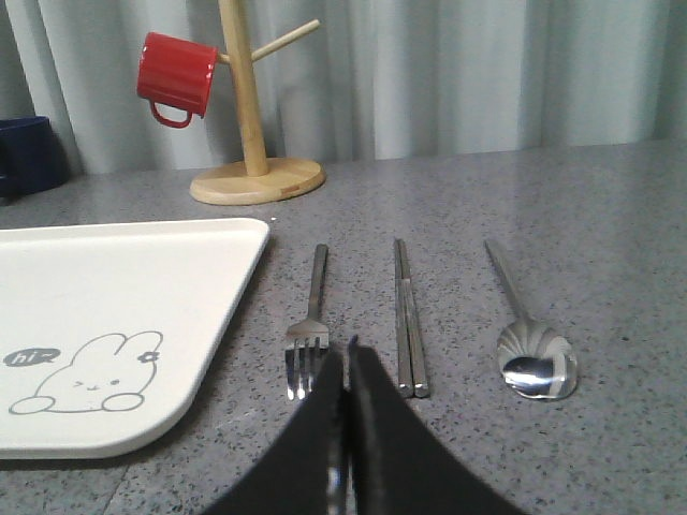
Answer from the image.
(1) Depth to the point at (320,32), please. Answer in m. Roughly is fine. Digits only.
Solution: 0.62
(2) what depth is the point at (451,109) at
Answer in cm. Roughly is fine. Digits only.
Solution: 65
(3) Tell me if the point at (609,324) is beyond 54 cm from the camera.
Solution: no
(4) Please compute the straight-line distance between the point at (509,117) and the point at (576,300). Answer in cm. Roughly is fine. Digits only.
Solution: 37
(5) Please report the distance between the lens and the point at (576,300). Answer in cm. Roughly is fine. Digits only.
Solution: 32
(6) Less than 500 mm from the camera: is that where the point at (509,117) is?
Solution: no
